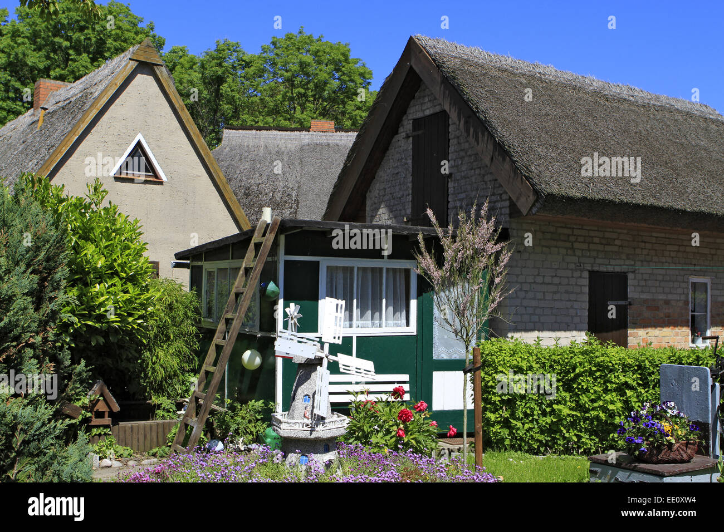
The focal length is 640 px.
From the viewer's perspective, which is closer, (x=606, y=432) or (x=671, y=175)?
(x=606, y=432)

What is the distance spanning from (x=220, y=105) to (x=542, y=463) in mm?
28304

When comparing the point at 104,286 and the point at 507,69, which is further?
the point at 507,69

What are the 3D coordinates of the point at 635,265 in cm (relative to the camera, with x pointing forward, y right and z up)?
(1109, 475, 1)

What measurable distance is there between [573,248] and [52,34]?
24.9 metres

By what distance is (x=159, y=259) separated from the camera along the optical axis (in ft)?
47.2

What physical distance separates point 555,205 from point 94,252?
20.3 ft

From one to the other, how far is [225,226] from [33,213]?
30.4ft

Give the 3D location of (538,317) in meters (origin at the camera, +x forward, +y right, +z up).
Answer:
(10.04, 2.78, -0.81)

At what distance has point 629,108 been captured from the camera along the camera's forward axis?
43.5 feet

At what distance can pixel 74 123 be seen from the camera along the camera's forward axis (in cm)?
1367

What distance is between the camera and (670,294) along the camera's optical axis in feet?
38.2

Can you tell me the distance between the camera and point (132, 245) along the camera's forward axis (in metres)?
8.39

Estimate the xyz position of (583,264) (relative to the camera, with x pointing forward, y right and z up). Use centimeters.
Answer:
(1054, 365, 2)

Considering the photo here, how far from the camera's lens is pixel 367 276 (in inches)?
352

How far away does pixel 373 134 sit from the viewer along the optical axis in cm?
1315

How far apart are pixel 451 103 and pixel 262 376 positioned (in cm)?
566

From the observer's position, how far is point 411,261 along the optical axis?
30.1 ft

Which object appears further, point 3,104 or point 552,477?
point 3,104

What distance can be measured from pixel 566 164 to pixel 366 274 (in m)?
3.54

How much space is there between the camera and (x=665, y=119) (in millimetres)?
13484
